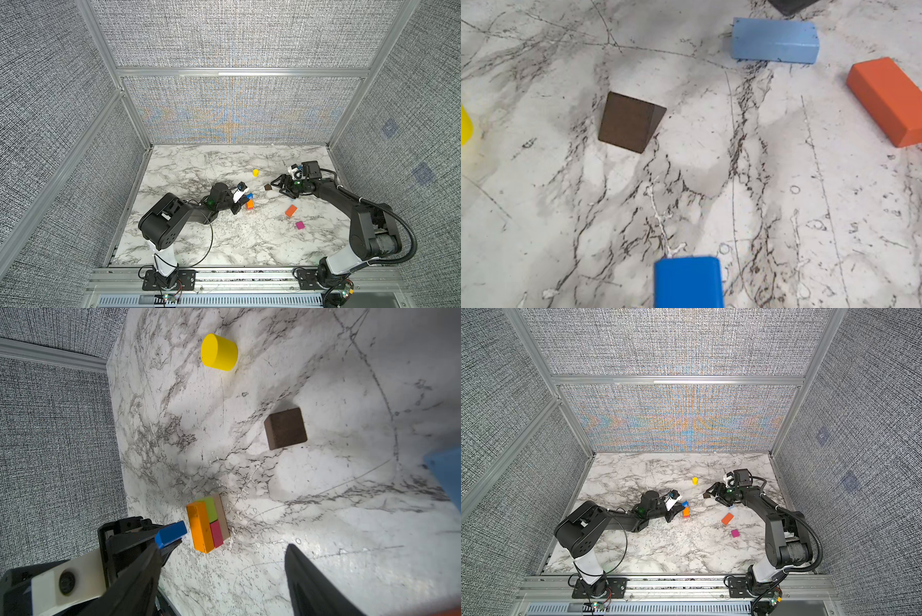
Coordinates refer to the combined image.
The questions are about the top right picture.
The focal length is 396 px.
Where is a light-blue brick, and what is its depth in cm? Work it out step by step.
Pixel: (775, 41)
Opposite edges: (731, 38), (819, 43)
Size in pixels = sqrt((819 - 731)^2 + (43 - 38)^2) = 88 px
Physical size: about 6.1 cm
Depth = focal length * physical size / size in pixels = 396 * 6.1 / 88 = 27.4 cm
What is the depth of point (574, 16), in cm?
31.1
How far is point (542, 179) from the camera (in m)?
0.216
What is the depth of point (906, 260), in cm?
19.4
